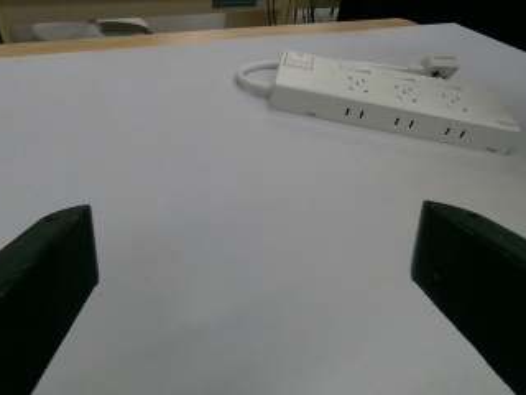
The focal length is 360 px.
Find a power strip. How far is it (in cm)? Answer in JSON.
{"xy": [370, 94], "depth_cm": 32.1}
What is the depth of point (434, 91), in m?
0.338
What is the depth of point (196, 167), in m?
0.263
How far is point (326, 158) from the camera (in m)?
0.284
